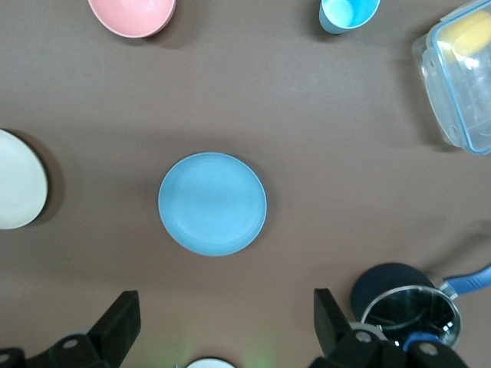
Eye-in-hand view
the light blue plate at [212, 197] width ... 20.1 cm.
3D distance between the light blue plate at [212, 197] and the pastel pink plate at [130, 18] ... 32.6 cm.
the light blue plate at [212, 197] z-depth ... 55.9 cm.
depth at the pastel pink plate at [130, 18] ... 47.2 cm.
